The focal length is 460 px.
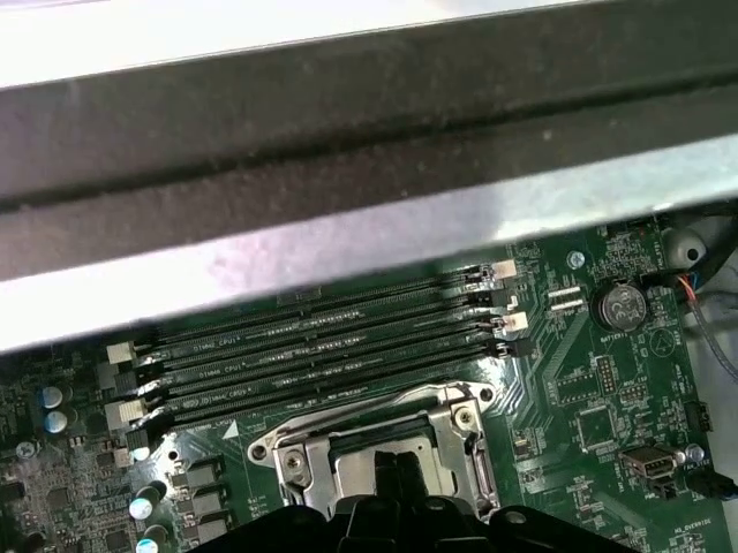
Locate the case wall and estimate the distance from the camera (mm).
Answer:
[346,219], 36 mm

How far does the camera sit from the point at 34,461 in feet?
0.553

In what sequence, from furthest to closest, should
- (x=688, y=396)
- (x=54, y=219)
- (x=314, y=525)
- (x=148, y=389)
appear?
(x=688, y=396) > (x=148, y=389) > (x=314, y=525) > (x=54, y=219)

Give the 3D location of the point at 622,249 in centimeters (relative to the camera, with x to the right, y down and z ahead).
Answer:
(11.2, -1.4, 20.0)

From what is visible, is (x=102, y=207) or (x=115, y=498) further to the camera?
(x=115, y=498)

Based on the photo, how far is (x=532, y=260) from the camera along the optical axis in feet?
0.639

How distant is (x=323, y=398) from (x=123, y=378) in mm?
72

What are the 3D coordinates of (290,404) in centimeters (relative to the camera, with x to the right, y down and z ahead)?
(-3.1, 4.9, 17.9)

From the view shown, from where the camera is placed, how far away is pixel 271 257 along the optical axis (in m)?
0.035

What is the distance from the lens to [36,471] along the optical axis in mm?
168

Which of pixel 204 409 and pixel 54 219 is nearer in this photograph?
pixel 54 219

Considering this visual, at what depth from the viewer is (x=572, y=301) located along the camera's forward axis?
0.196m

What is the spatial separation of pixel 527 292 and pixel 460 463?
76mm

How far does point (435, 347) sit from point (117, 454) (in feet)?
0.422

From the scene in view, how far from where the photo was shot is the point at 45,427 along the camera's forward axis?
0.555 feet

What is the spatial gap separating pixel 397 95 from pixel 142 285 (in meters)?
0.024

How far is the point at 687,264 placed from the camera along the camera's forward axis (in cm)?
21.8

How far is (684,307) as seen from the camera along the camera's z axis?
0.719 ft
